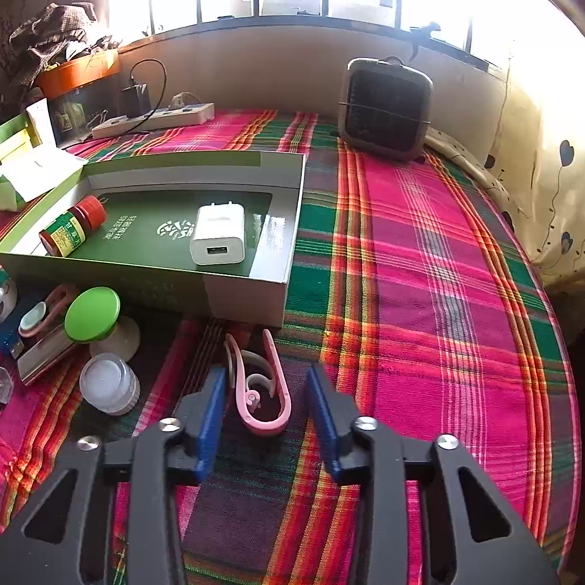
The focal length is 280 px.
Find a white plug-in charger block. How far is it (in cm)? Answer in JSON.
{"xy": [217, 238], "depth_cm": 15.9}
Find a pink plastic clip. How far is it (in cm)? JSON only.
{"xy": [247, 397], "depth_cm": 10.8}
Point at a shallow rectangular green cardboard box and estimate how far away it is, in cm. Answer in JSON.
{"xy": [152, 198], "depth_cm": 23.2}
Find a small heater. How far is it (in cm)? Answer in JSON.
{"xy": [384, 106], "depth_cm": 25.5}
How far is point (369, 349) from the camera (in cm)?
13.8
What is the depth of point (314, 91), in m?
0.43
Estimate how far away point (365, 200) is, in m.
0.23
